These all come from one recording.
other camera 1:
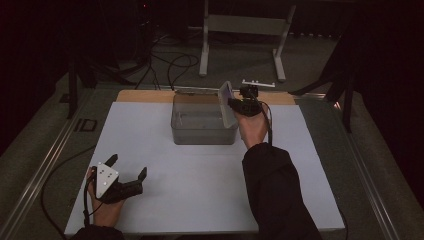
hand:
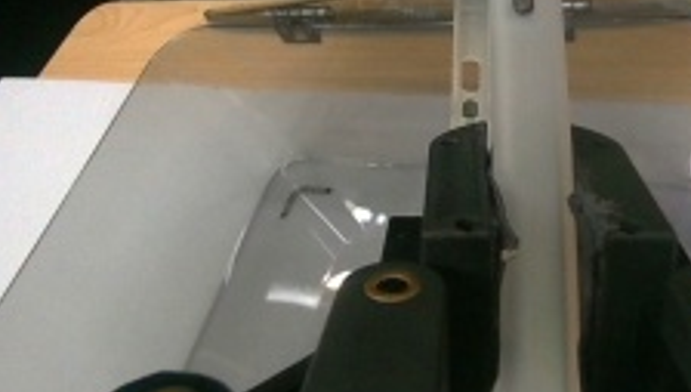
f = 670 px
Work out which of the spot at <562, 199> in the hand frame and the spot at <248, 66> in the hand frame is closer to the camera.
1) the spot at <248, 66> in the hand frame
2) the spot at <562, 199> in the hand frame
2)
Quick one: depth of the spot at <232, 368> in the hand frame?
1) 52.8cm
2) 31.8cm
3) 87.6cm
2)
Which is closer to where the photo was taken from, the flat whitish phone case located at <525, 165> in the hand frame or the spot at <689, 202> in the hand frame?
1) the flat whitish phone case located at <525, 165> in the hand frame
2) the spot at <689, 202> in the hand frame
1)
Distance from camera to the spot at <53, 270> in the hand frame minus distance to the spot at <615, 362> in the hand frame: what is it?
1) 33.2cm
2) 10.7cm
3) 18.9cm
3)
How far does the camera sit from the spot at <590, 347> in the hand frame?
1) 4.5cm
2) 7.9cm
2)
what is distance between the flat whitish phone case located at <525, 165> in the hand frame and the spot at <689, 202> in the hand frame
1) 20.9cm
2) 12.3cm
1)
